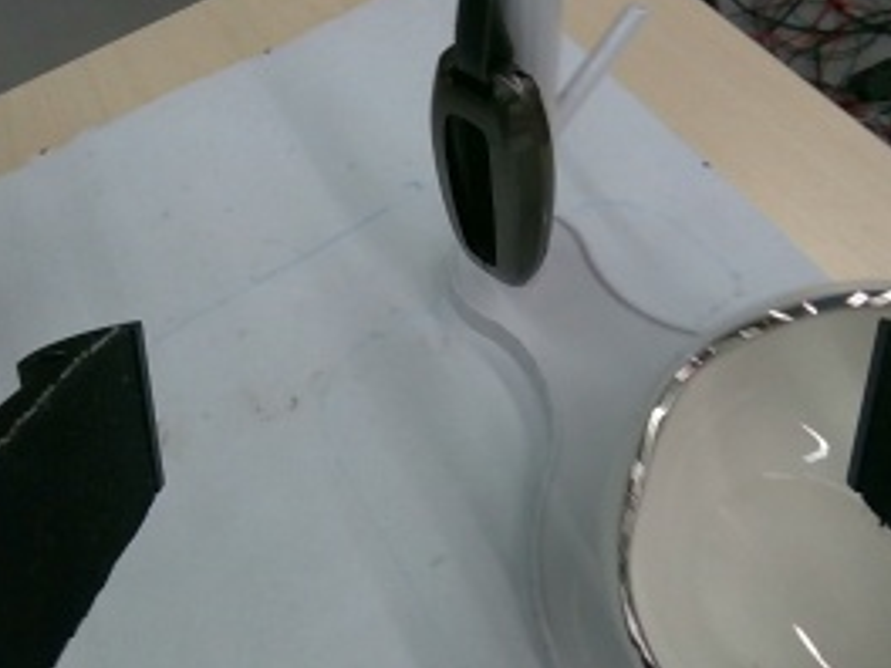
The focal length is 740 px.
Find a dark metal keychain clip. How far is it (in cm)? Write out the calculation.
Position in the image: (487, 102)
Opposite edges: (433, 101), (541, 101)
Size in pixels = 541 − 433 = 108 px
Physical size ≈ 3.2 cm
Distance from the camera = focal length × physical size / size in pixels = 740 × 3.2 / 108 = 21.9 cm
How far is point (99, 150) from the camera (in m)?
0.372
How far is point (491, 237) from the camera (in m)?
0.239
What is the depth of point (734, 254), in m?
0.304
